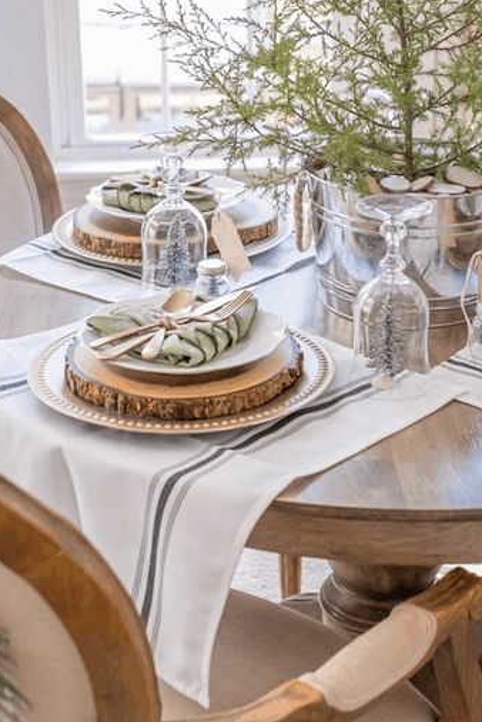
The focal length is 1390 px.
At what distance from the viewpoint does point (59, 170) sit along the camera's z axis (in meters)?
3.35

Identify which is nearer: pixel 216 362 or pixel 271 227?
pixel 216 362

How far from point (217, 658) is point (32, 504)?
57 centimetres

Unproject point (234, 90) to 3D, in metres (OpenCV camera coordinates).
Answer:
(-0.01, -0.34, 1.74)

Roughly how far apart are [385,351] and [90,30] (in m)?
2.02

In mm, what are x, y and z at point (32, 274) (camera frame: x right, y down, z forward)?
(-294, -123, 1976)

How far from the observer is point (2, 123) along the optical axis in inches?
93.9

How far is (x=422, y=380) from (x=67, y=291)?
22.2 inches

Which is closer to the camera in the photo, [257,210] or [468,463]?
[468,463]

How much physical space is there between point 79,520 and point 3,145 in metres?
1.08

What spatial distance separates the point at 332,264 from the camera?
1814mm

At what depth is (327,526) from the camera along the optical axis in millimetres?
1346

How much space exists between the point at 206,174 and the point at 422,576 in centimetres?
72

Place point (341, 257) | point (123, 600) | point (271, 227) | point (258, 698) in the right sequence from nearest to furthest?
point (123, 600) → point (258, 698) → point (341, 257) → point (271, 227)

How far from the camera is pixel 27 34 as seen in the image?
320 cm

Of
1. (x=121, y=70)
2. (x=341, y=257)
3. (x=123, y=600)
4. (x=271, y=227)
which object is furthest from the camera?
(x=121, y=70)

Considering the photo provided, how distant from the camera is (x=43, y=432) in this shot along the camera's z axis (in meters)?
1.47

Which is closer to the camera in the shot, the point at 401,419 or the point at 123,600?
the point at 123,600

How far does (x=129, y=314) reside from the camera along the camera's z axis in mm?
1637

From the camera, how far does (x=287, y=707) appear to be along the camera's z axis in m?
1.23

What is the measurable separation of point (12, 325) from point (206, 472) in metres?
0.51

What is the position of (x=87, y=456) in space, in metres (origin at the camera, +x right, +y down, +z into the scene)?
(-0.15, 0.10, 1.42)

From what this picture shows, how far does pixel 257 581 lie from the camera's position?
2.74 metres
